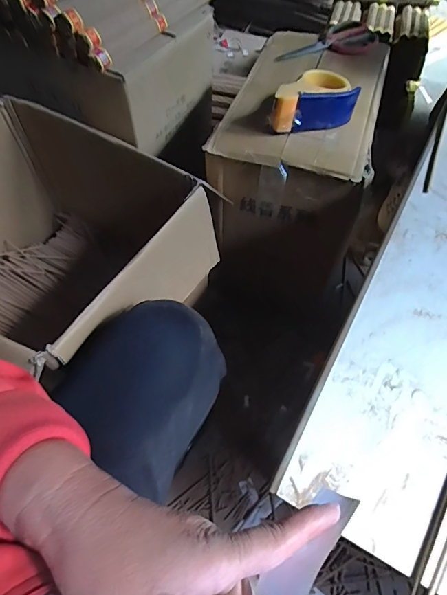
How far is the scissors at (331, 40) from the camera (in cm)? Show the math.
Edges: (276, 57), (378, 38)
Actual size across the line of sight ≈ 20.8 cm
Size in the image = √((378 − 276)² + (57 − 38)²) = 104 px
Focal length ≈ 390 px
Depth = focal length × actual size ÷ size in the image = 390 × 20.8 ÷ 104 = 78.0 cm
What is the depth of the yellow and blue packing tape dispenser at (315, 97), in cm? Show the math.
Edges: (274, 102), (359, 94)
Actual size across the line of sight ≈ 14.4 cm
Size in the image = √((359 − 274)² + (102 − 94)²) = 85 px
Depth = focal length × actual size ÷ size in the image = 390 × 14.4 ÷ 85 = 66.1 cm
